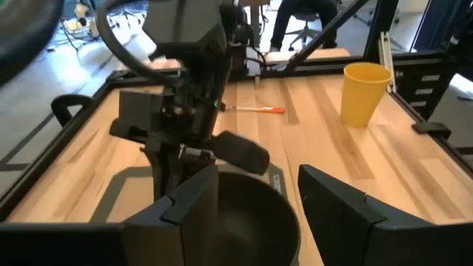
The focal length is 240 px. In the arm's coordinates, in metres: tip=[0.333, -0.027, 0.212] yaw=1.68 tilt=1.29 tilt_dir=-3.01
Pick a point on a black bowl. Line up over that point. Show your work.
Black bowl: pixel (259, 233)
Where the gripper would land: below the image
Gap right in the image ≈ -0.006 m
Gap up in the image ≈ 0.091 m
Image right, in the arm's axes = (cos(yaw), sin(yaw)) = (cos(1.68), sin(1.68)) = (-0.109, 0.994)
Image up, in the arm's axes = (-sin(yaw), cos(yaw)) = (-0.994, -0.109)
Move = gap right × image right + gap up × image up = -0.006 × (-0.109, 0.994) + 0.091 × (-0.994, -0.109) = (-0.090, -0.016) m
Goal = tip + move = (0.333, -0.027) + (-0.090, -0.016) = (0.243, -0.043) m
Length of the move = √((-0.090)² + (-0.016)²) = 0.091 m
Lined up before moving (within 0.02 m)? 0.091 ≥ 0.02, so no
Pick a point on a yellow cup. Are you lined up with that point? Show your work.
Yellow cup: pixel (353, 111)
Where the gripper would land: below the image
Gap right in the image ≈ 0.194 m
Gap up in the image ≈ 0.320 m
Image right, in the arm's axes = (cos(yaw), sin(yaw)) = (cos(1.68), sin(1.68)) = (-0.109, 0.994)
Image up, in the arm's axes = (-sin(yaw), cos(yaw)) = (-0.994, -0.109)
Move = gap right × image right + gap up × image up = 0.194 × (-0.109, 0.994) + 0.320 × (-0.994, -0.109) = (-0.339, 0.158) m
Goal = tip + move = (0.333, -0.027) + (-0.339, 0.158) = (-0.006, 0.131) m
Length of the move = √((-0.339)² + 0.158²) = 0.374 m
Lined up (within 0.02 m)? 0.374 ≥ 0.02, so no
